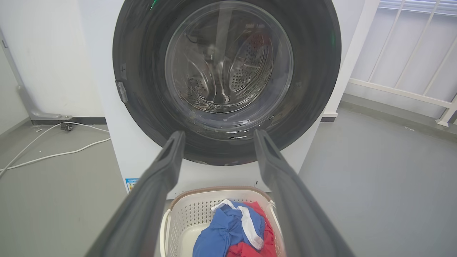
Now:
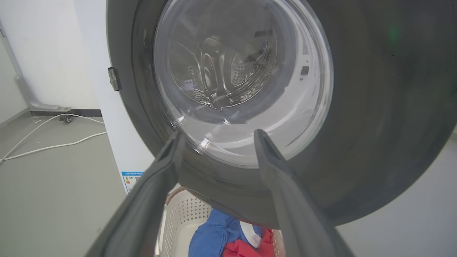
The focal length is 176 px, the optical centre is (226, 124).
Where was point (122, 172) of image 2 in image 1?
[126, 179]
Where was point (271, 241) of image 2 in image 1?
[273, 243]
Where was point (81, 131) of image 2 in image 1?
[82, 139]
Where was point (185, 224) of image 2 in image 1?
[189, 228]
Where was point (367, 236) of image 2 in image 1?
[367, 236]
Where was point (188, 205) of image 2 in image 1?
[191, 210]
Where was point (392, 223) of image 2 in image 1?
[391, 222]
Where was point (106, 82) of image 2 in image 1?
[112, 93]
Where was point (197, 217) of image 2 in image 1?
[200, 221]
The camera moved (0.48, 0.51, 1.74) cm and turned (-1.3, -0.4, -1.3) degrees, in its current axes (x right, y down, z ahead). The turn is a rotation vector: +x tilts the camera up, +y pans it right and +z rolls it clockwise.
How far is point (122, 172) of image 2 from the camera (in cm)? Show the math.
In image 1: (126, 179)
Lens distortion: small
With the camera's turn undone = (126, 179) rotated by (1.3, 0.4, 1.3) degrees = (127, 172)
Shift in x = 127 - 122 = 5 px, too small to triangulate
Depth by eye ≈ 53.8 cm
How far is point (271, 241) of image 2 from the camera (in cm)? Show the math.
In image 1: (273, 243)
Lens distortion: small
With the camera's turn undone = (273, 243) rotated by (1.3, 0.4, 1.3) degrees = (271, 239)
Shift in y = 239 - 241 = -2 px, too small to triangulate
Depth by eye ≈ 43.7 cm
